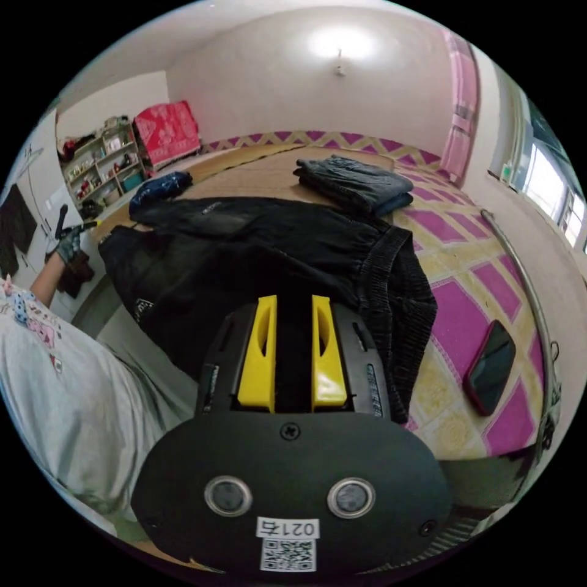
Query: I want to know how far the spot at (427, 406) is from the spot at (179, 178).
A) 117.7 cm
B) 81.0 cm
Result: A
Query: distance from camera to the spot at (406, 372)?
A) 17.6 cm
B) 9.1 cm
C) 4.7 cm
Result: A
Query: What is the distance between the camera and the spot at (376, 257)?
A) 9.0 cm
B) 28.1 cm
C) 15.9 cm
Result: B
